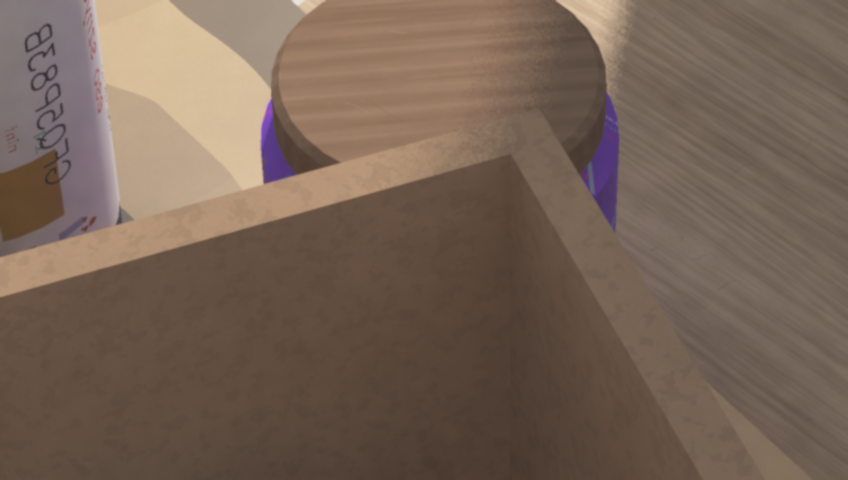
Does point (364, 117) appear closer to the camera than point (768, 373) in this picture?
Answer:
Yep
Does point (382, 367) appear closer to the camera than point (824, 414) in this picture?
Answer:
Yep
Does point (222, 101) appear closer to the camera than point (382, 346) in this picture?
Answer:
Nope
